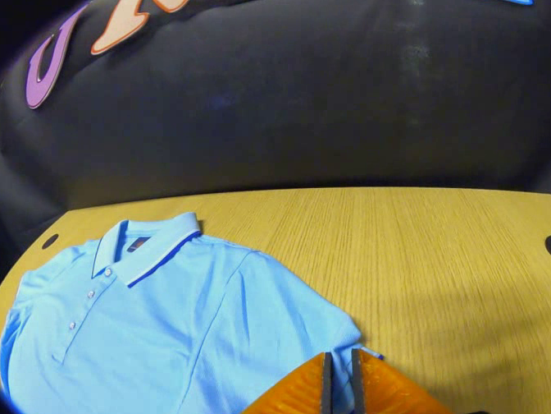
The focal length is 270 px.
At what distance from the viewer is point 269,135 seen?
31.5 centimetres

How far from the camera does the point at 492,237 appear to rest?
17.5cm

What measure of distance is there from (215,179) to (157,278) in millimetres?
179

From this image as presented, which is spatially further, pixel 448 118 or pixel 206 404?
pixel 448 118

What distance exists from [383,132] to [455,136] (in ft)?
0.307

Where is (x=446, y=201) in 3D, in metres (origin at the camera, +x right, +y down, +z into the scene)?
(0.185, -0.012, 0.244)

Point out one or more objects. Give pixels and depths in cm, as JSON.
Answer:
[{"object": "sleeve", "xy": [307, 317], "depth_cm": 15.4}]

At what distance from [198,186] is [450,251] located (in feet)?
1.107

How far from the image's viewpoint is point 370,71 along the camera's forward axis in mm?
246

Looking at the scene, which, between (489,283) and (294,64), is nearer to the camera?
(489,283)

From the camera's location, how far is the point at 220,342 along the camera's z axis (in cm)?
15.9

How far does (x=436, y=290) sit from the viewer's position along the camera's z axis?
14.5cm

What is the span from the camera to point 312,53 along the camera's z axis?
0.819 feet

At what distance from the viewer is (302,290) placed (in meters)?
0.174

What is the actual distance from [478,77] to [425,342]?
32.6 centimetres

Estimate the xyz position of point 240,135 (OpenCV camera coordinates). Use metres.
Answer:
(-0.048, -0.102, 0.323)

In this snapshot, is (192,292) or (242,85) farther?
(242,85)

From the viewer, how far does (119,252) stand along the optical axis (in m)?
0.298
